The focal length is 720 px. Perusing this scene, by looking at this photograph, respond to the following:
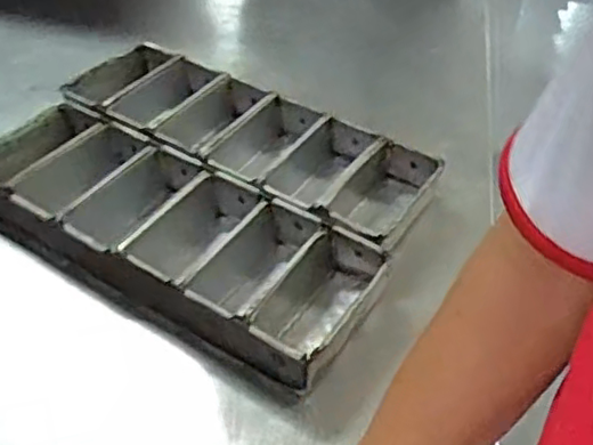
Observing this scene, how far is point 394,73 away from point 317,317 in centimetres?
51.7

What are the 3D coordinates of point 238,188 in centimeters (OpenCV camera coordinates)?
(-6.4, -3.7, 80.4)

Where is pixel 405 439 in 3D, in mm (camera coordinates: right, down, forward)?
(66, 132, 432)

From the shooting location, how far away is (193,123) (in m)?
0.925

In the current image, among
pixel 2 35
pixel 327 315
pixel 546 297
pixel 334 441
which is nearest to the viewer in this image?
pixel 546 297

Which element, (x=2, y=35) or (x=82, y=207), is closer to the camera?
(x=82, y=207)

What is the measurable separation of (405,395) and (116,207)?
18.83 inches

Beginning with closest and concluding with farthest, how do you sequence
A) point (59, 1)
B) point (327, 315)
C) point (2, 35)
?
point (327, 315), point (2, 35), point (59, 1)

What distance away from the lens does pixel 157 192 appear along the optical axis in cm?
83.8

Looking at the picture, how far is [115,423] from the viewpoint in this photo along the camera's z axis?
0.656 m

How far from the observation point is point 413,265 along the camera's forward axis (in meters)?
0.826

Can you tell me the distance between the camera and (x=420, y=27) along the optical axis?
3.908ft

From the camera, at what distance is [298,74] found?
1.084m

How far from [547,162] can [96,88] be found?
2.417 ft

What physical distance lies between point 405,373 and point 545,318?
9.4 centimetres

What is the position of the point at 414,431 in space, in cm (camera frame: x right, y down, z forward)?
(7.1, 12.6, 43.0)

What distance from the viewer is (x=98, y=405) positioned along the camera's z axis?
0.674 meters

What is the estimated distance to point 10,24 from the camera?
111.8cm

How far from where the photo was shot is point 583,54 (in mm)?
330

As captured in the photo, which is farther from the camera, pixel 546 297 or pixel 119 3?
pixel 119 3

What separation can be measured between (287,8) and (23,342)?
0.713 metres

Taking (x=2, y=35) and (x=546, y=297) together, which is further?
(x=2, y=35)

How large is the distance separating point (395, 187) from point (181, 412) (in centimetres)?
37.9
